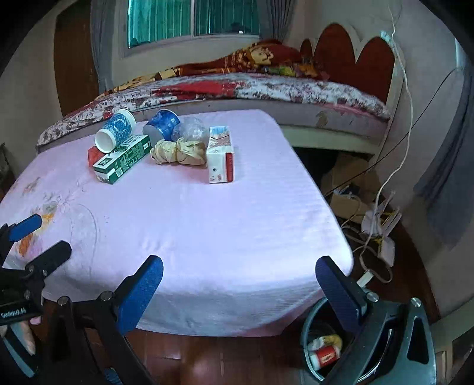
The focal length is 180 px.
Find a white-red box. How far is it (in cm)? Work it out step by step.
Pixel: (221, 158)
Edge pixels: (206, 155), (234, 154)
Span in pixels = √((234 - 206)² + (155 - 154)²) = 28 px
Actual span ≈ 3.7 cm
Depth = focal length · actual span / span in pixels = 180 · 3.7 / 28 = 23.8 cm
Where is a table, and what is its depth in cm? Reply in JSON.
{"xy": [207, 237], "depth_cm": 20.1}
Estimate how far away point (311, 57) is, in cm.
103.6
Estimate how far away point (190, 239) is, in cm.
19.8
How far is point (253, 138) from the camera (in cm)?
38.0
